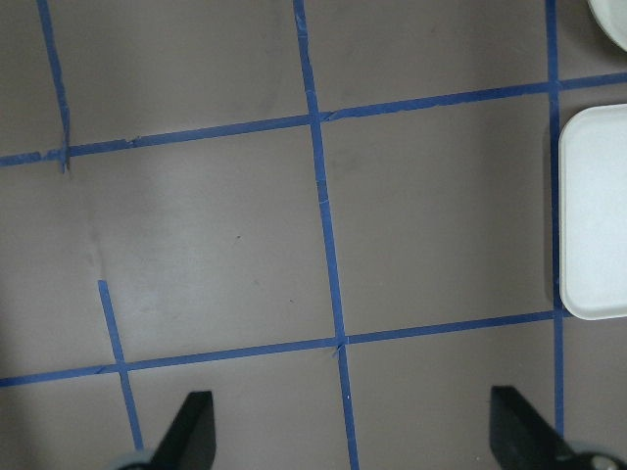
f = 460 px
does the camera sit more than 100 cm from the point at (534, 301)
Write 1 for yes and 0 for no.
0
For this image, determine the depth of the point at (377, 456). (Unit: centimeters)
It's roughly 53.3 cm from the lens.
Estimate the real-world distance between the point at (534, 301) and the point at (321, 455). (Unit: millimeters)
Just about 299 mm.
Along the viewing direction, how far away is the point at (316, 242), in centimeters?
Looks like 48.0 cm.
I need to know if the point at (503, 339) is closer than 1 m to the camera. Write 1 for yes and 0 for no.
1
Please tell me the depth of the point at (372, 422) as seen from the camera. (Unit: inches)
I'd estimate 20.6 in.
